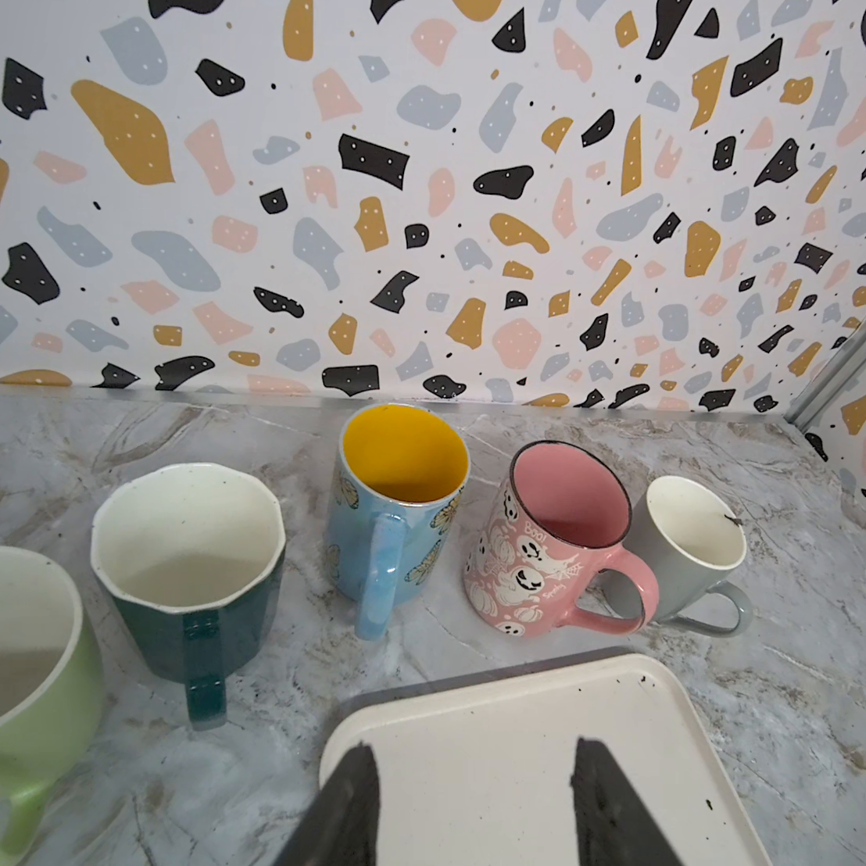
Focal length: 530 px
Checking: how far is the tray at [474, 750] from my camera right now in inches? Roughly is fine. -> 13 in
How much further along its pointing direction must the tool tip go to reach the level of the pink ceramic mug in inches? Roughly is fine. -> 11 in
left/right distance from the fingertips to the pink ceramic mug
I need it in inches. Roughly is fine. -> 3 in right
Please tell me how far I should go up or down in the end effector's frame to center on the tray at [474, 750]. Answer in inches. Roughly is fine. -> 8 in down
